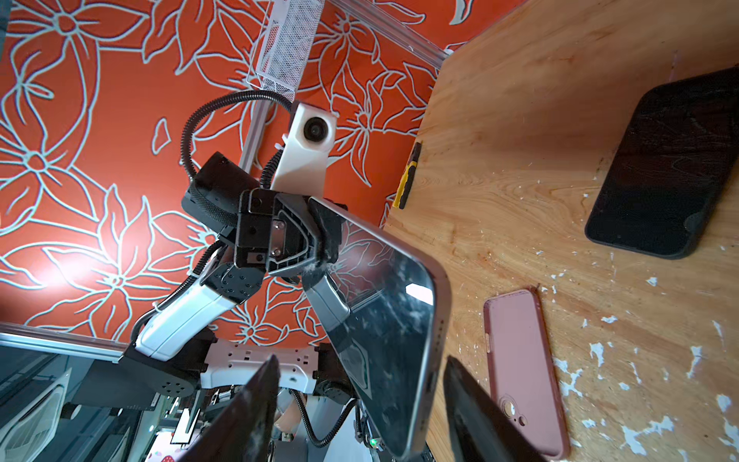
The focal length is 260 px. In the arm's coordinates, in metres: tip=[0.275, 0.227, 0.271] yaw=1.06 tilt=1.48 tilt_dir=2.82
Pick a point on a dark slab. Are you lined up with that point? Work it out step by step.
Dark slab: pixel (664, 168)
Where the gripper would land, going straight down: (380, 376)
Error right in the picture ~ 0.111 m
Error up in the picture ~ 0.161 m
Picture right, in the arm's axes = (cos(yaw), sin(yaw)) = (cos(1.06), sin(1.06)) = (0.489, 0.872)
Picture up, in the arm's axes = (-sin(yaw), cos(yaw)) = (-0.872, 0.489)
Move = error right * picture right + error up * picture up = 0.111 * (0.489, 0.872) + 0.161 * (-0.872, 0.489) = (-0.086, 0.176) m
New position = tip + move = (0.275, 0.227) + (-0.086, 0.176) = (0.189, 0.403) m
Length of the move = sqrt((-0.086)**2 + 0.176**2) = 0.196 m
Lined up (within 0.02 m)? 0.196 >= 0.02, so no
